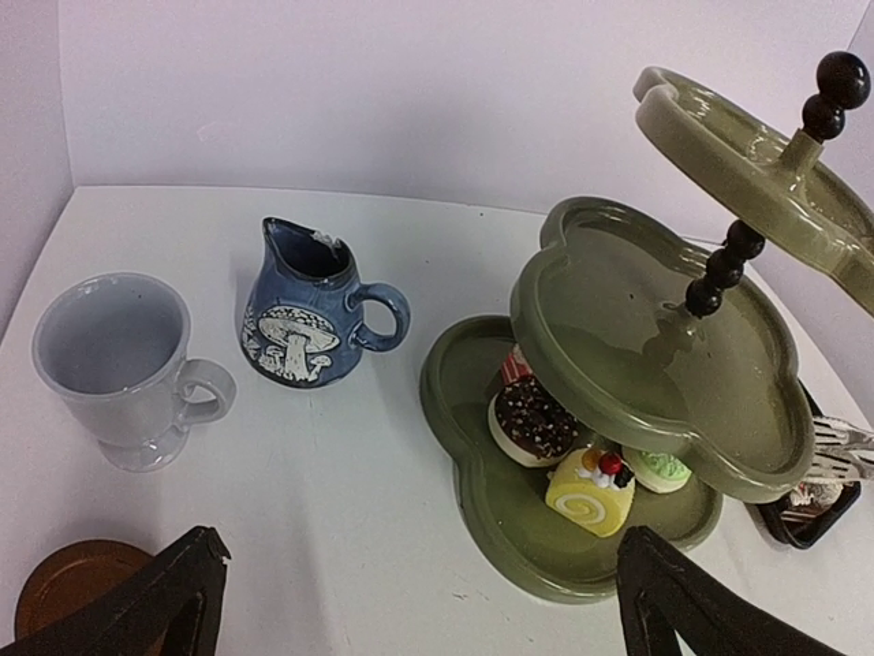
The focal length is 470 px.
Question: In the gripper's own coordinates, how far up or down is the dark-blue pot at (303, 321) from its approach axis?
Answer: 3.7 centimeters down

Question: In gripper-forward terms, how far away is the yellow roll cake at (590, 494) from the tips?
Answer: 13.7 centimeters

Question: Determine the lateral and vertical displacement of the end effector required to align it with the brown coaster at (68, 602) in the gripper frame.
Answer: 18.6 centimeters left; 11.5 centimeters down

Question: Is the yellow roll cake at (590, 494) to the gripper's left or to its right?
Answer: right

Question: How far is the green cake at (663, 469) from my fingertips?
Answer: 29.0 centimeters

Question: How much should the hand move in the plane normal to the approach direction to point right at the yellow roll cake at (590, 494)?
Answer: 10.7 centimeters right; 13.0 centimeters down

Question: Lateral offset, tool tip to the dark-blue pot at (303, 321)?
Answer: 7.6 centimeters left

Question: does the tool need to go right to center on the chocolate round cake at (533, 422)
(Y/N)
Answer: Y

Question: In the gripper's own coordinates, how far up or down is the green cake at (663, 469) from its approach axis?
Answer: 14.8 centimeters down

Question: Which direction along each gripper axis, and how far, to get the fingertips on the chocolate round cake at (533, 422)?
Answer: 7.7 centimeters right; 11.3 centimeters down; 19.3 centimeters forward

